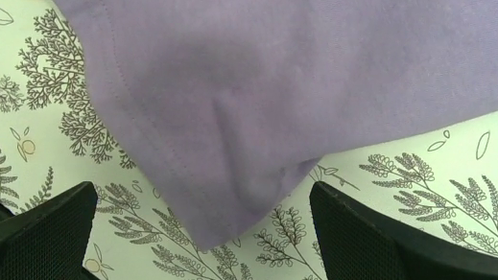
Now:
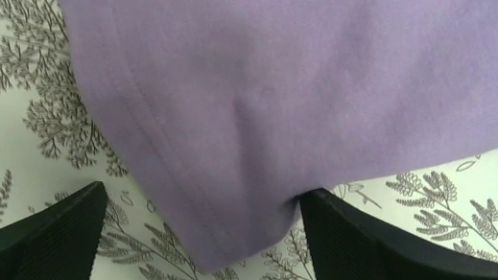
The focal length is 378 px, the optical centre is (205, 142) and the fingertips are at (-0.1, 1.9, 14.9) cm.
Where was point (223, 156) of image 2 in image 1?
[207, 146]
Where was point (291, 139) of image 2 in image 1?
[257, 127]
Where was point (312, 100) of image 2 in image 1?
[273, 93]
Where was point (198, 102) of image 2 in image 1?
[180, 102]
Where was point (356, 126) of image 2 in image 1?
[310, 111]
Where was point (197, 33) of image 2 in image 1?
[167, 47]
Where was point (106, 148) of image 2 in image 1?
[118, 145]
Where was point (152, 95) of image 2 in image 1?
[141, 98]
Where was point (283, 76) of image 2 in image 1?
[246, 76]
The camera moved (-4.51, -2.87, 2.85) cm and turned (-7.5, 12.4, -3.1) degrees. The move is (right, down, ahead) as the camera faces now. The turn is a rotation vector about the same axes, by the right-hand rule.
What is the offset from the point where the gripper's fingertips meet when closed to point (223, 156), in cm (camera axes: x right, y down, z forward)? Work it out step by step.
Match in image 1: (207, 146)
Lens distortion: small
Corrected for the turn = (207, 146) rotated by (7.5, -12.4, 3.1) degrees = (125, 93)
Parallax in x = 125 - 223 = -98 px
Pixels from centre = 125 - 205 = -80 px
Depth = (focal length · move right - pixels from centre · move ahead) / parallax = (378 · (-4.51) - (-80) · 2.85) / (-98) = (-1704.78 - (-228)) / (-98) = -1476.78 / (-98) = 15.1 cm
Right of the camera = (x - centre x) · depth / focal length = (223 - 205) · 15.1 / 378 = 0.7 cm
Down from the camera = (y - centre y) · depth / focal length = (156 - 142) · 15.1 / 378 = 0.6 cm
From the fingertips = (right, down, depth) - fingertips = (0.7, 0.6, 15.1) - (-0.1, 1.9, 14.9) = (0.8, -1.3, 0.2) cm
Would closing now pinch that exact spot? maybe
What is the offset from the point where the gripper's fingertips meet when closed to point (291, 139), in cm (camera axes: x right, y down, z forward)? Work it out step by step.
Match in image 1: (257, 127)
Lens distortion: small
Corrected for the turn = (257, 127) rotated by (7.5, -12.4, 3.1) degrees = (177, 78)
Parallax in x = 177 - 291 = -114 px
Pixels from centre = 177 - 205 = -28 px
Depth = (focal length · move right - pixels from centre · move ahead) / parallax = (378 · (-4.51) - (-28) · 2.85) / (-114) = (-1704.78 - (-79.8)) / (-114) = -1624.98 / (-114) = 14.3 cm
Right of the camera = (x - centre x) · depth / focal length = (291 - 205) · 14.3 / 378 = 3.3 cm
Down from the camera = (y - centre y) · depth / focal length = (139 - 142) · 14.3 / 378 = -0.1 cm
From the fingertips = (right, down, depth) - fingertips = (3.3, -0.1, 14.3) - (-0.1, 1.9, 14.9) = (3.4, -2.0, -0.6) cm
Would closing now pinch that exact spot? no
